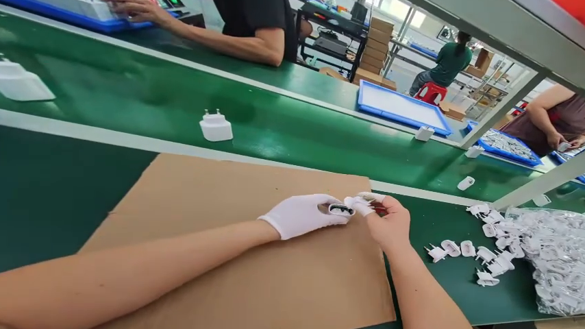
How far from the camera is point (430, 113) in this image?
0.94 m

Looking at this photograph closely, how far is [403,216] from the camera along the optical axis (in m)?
0.29

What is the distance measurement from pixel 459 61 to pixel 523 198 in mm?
2978

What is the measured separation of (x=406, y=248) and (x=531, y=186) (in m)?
0.47

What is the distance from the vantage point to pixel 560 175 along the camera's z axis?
11.85 inches

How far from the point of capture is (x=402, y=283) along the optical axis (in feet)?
0.81

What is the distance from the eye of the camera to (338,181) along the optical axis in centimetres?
47.9

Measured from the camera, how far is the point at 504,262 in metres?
0.29

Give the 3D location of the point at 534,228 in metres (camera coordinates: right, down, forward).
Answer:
(0.614, 0.210, 0.347)

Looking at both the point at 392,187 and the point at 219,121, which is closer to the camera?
the point at 392,187

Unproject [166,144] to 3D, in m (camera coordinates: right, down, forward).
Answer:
(-0.213, -0.040, 0.563)

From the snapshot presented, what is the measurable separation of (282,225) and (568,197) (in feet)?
7.06

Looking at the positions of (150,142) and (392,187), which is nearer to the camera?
(392,187)

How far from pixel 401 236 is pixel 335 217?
0.13m

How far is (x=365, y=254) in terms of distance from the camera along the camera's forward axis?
34.0cm

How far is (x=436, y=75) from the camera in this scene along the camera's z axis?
263.5 cm

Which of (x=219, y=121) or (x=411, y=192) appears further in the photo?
(x=219, y=121)

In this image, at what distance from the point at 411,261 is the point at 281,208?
229 millimetres

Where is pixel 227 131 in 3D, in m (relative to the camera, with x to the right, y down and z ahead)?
(-0.117, -0.084, 0.574)

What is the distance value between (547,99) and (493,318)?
1.41 meters

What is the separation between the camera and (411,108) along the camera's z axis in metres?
0.97
